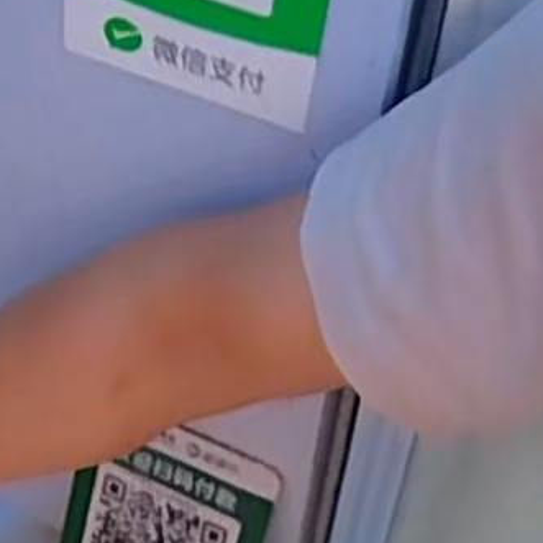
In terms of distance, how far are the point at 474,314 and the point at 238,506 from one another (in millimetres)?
334

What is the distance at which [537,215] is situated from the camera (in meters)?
0.27

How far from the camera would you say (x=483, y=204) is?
0.29m

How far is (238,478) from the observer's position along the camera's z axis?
597mm

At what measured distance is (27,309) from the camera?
479 mm

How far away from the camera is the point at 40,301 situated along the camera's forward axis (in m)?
0.47

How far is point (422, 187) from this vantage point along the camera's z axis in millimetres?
324

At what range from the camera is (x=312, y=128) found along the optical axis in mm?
445

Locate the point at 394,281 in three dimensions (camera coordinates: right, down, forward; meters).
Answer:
(0.038, 0.003, 0.334)

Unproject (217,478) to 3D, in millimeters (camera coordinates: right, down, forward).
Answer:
(-31, 114, 603)

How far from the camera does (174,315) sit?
1.430 feet

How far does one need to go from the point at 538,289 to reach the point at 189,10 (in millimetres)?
217

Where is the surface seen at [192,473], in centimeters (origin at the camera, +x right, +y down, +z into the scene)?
(-4.4, 11.2, 60.4)

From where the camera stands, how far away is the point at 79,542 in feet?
2.14
